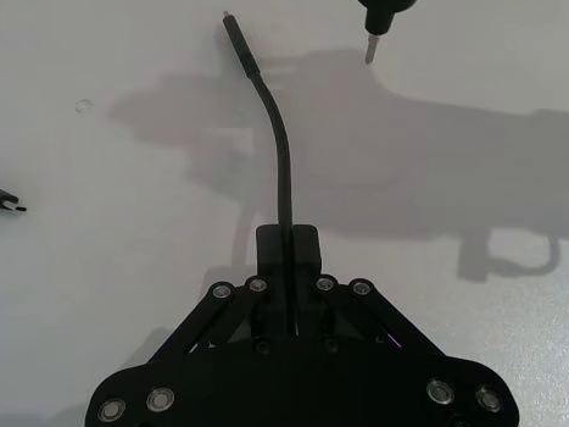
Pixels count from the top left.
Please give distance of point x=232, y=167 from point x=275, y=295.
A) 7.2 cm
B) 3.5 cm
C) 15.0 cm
A) 7.2 cm
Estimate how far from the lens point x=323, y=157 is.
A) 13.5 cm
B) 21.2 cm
B) 21.2 cm
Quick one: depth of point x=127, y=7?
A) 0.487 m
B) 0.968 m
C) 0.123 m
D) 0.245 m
D) 0.245 m
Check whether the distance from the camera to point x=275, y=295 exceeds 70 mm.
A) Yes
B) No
A) Yes
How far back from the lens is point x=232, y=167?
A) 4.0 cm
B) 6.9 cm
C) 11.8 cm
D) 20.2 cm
D) 20.2 cm
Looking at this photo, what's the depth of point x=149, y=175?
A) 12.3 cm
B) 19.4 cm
B) 19.4 cm
